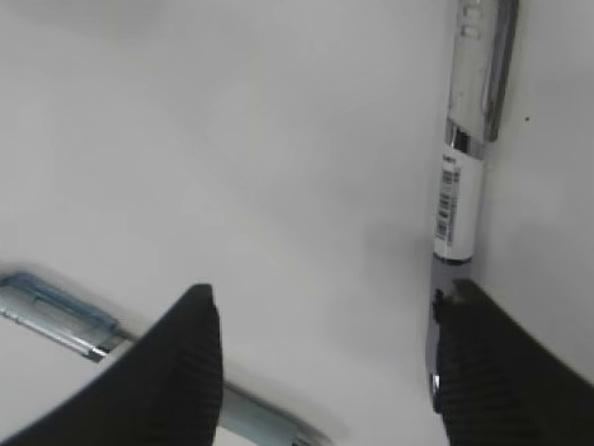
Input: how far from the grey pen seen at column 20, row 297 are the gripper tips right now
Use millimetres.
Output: 150
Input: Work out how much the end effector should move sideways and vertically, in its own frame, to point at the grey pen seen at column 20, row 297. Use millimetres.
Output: 107 left / 60 down
